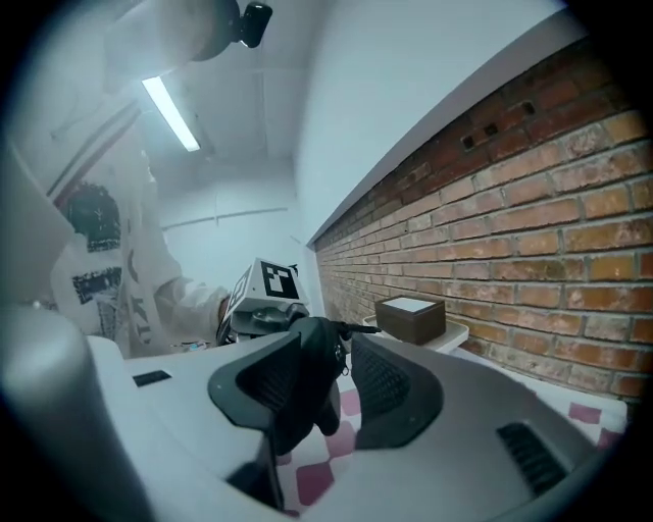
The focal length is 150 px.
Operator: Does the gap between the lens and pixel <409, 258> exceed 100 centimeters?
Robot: No
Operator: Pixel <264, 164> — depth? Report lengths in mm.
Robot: About 2447 millimeters
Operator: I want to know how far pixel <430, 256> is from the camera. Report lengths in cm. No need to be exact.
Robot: About 49 centimeters
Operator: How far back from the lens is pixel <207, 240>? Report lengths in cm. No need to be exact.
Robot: About 215 centimeters
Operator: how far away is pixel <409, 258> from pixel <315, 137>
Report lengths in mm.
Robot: About 1183 millimeters
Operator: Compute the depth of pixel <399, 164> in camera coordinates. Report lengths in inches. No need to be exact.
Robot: About 21 inches
